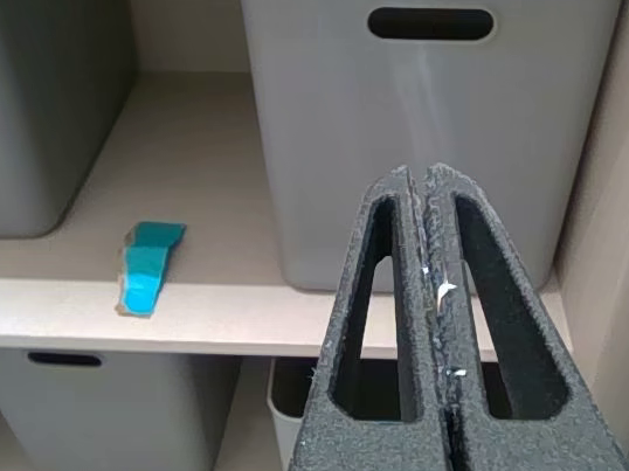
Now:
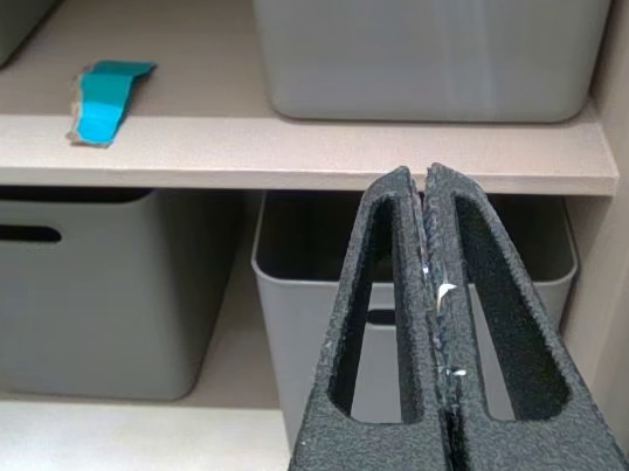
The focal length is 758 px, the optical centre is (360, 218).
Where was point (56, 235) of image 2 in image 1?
[97, 361]
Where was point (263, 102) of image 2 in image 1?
[278, 273]
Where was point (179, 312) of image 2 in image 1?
[200, 415]
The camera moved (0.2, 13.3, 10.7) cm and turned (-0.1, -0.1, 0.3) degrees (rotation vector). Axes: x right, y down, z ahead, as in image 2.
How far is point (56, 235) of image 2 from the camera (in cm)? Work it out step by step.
Same point in image 1: (97, 361)
Lens distortion: small
Corrected for the turn = (97, 361) rotated by (0.1, 0.1, -0.3) degrees = (99, 361)
Shift in y = 361 - 235 = 126 px
Pixels from centre = 361 - 218 = 143 px
Depth = (focal length * move down - pixels from centre * move ahead) / shift = (758 * 13.3 - 143 * 10.7) / 126 = (10081.4 - 1530.1) / 126 = 8551.3 / 126 = 67.9 cm
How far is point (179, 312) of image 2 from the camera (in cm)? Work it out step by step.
Same point in image 1: (200, 415)
Lens distortion: small
Corrected for the turn = (200, 415) rotated by (0.1, 0.1, -0.3) degrees = (202, 414)
Shift in y = 414 - 312 = 102 px
Pixels from centre = 414 - 218 = 196 px
Depth = (focal length * move down - pixels from centre * move ahead) / shift = (758 * 13.3 - 196 * 10.7) / 102 = (10081.4 - 2097.2) / 102 = 7984.2 / 102 = 78.3 cm
